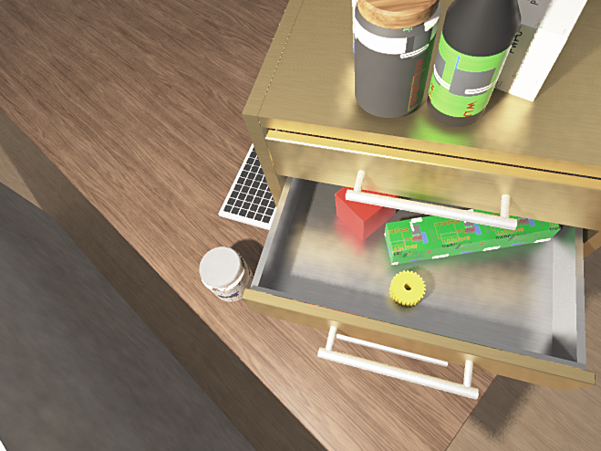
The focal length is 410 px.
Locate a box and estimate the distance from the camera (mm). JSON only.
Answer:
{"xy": [548, 7], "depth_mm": 338}

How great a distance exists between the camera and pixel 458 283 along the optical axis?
509mm

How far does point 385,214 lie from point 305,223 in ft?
0.366

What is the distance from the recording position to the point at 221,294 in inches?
31.37

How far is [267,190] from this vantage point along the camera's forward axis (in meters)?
0.933

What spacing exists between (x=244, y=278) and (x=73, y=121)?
0.718 m

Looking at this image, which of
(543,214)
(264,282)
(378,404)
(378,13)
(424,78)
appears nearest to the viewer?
(378,13)

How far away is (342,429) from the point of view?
0.728 metres

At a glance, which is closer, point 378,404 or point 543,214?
point 543,214

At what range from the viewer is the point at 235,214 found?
91.7 centimetres

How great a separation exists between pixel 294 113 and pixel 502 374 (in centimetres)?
36.3

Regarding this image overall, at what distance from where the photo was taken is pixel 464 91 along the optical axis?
34.5 centimetres

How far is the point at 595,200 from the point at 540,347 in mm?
185

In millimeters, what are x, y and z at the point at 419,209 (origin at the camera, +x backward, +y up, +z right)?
(-412, 16, 120)

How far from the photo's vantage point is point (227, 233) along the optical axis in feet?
3.013

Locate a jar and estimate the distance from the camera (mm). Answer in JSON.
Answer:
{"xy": [395, 36], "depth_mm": 310}

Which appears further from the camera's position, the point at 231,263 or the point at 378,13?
the point at 231,263

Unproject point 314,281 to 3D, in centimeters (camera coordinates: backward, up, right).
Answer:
(-53.2, -7.2, 1.7)

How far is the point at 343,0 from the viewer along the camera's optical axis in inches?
19.01

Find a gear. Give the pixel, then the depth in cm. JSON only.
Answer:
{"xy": [407, 283], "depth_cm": 49.6}
